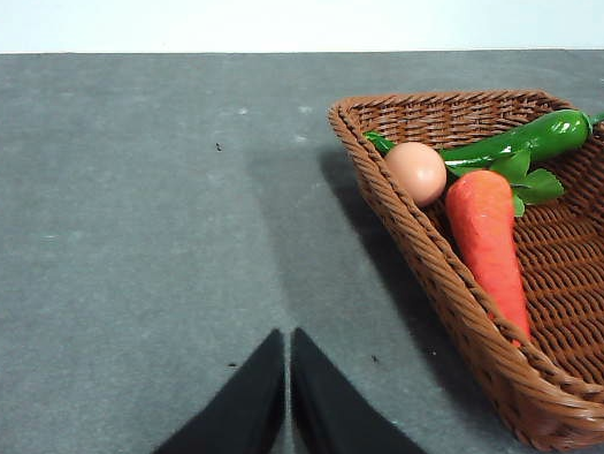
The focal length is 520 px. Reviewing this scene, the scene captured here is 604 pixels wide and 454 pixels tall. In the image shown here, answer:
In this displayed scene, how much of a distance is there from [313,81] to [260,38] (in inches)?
4.88

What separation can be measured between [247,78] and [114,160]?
23.7 centimetres

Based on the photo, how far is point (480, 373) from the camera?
246mm

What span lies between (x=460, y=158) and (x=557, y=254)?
9.5 cm

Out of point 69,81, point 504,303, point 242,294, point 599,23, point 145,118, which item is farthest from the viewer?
point 599,23

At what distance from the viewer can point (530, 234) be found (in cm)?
35.7

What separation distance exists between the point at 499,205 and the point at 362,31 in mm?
474

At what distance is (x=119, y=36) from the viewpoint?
655 millimetres

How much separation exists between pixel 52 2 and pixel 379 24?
41.5 centimetres

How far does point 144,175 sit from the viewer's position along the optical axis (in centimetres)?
41.9

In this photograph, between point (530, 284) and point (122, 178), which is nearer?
point (530, 284)

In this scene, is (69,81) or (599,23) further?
(599,23)

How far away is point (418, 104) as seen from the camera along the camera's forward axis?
1.374 ft

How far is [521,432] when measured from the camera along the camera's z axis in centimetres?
22.1

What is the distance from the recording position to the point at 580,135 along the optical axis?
1.253 ft

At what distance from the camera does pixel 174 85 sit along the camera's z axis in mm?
584

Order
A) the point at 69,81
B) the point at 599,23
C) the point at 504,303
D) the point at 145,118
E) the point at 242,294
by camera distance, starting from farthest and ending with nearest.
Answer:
the point at 599,23
the point at 69,81
the point at 145,118
the point at 242,294
the point at 504,303

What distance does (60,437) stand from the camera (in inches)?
9.03

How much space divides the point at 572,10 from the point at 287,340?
0.712 meters

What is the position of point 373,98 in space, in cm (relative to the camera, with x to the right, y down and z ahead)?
(5.6, -10.1, 41.1)

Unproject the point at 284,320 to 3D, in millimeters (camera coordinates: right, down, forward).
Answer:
(-10, 53, 295)

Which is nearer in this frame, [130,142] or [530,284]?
[530,284]

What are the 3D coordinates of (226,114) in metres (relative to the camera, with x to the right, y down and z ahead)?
(-0.077, -0.114, 0.527)
